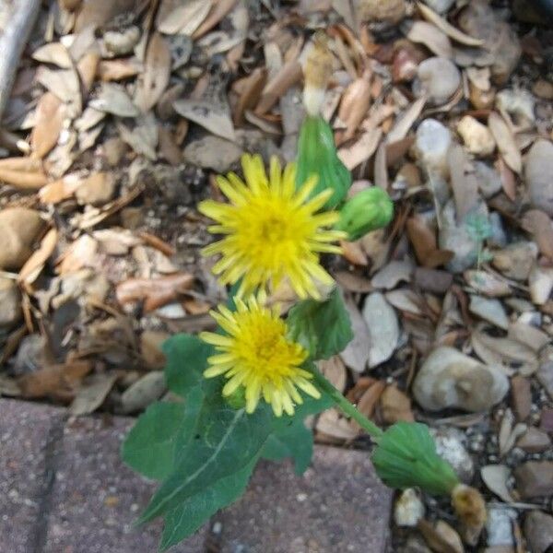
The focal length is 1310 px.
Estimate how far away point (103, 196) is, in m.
0.38
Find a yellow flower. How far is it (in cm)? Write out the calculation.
Location: (270, 230)
Edges: (229, 173), (318, 297)
Span in the image = sqrt((318 - 229)**2 + (297 - 173)**2) = 153 px
Real span ~ 3.1 cm
Depth = focal length * real span / span in the image = 1310 * 3.1 / 153 = 26.5 cm
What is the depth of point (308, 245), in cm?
26.5
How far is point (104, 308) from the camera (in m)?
0.37
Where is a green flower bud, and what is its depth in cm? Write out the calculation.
Location: (321, 160)
Edges: (306, 117), (336, 205)
Span in the image = sqrt((336 - 306)**2 + (205 - 117)**2) = 93 px
Real span ~ 2.0 cm
Depth = focal length * real span / span in the image = 1310 * 2.0 / 93 = 28.2 cm
